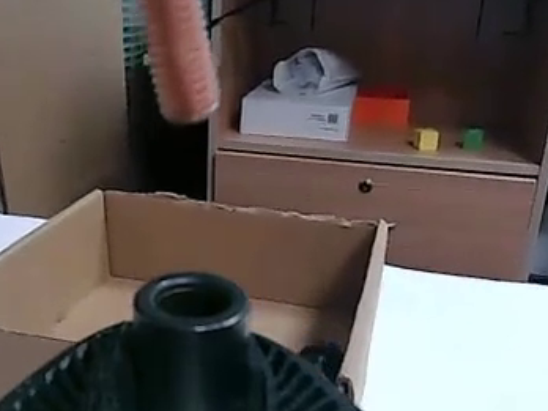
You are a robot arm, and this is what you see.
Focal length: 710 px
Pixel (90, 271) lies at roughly 14.4 in from the camera.
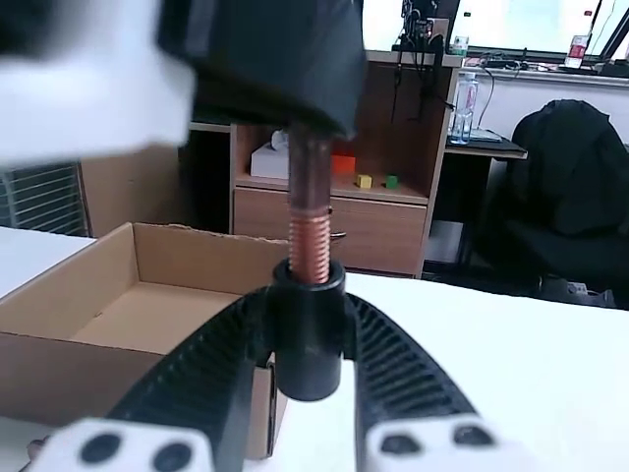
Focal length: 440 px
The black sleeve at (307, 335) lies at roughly 4.7 in from the camera.
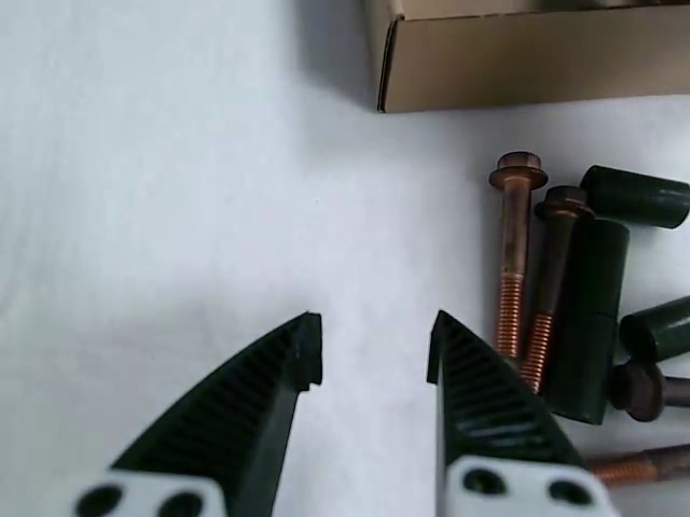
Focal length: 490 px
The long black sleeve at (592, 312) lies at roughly 6.5 in from the camera.
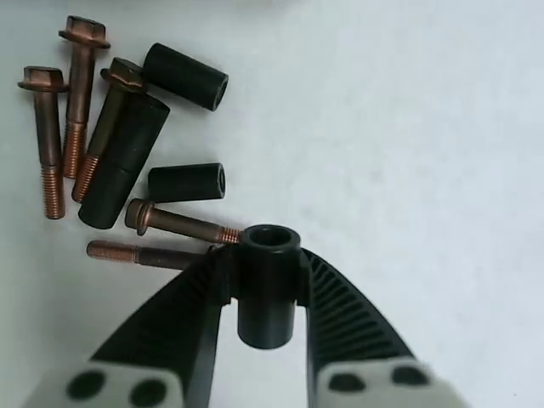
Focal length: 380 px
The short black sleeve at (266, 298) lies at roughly 4.8 in from the camera.
